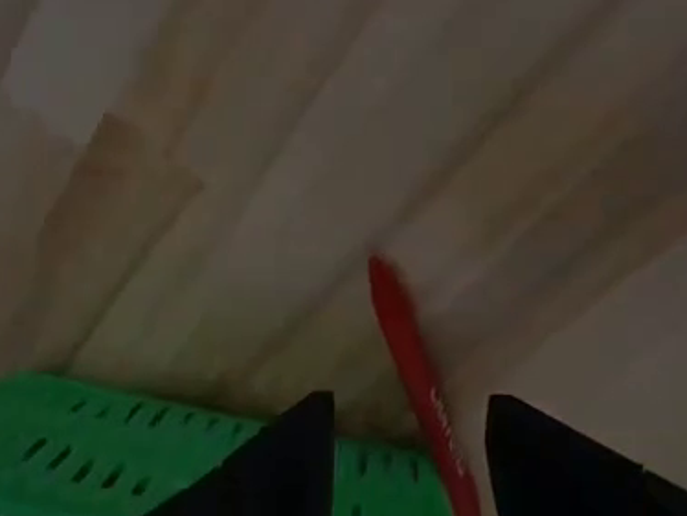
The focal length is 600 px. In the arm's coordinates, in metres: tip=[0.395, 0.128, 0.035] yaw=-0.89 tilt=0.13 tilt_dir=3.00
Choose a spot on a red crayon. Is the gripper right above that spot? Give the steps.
Red crayon: at (419, 384)
Where the gripper would land: (425, 322)
Offset right in the picture ≈ 0.000 m
Offset up in the picture ≈ -0.016 m
Picture right, in the arm's axes = (cos(yaw), sin(yaw)) = (cos(-0.89), sin(-0.89)) = (0.629, -0.777)
Picture up, in the arm's axes = (-sin(yaw), cos(yaw)) = (0.777, 0.629)
Move = offset right × picture right + offset up × picture up = 0.000 × (0.629, -0.777) + (-0.016) × (0.777, 0.629) = (-0.012, -0.010) m
Goal = tip + move = (0.395, 0.128) + (-0.012, -0.010) = (0.383, 0.118) m
Length of the move = √((-0.012)² + (-0.010)²) = 0.016 m
Lined up (within 0.02 m)? 0.016 < 0.02, so yes
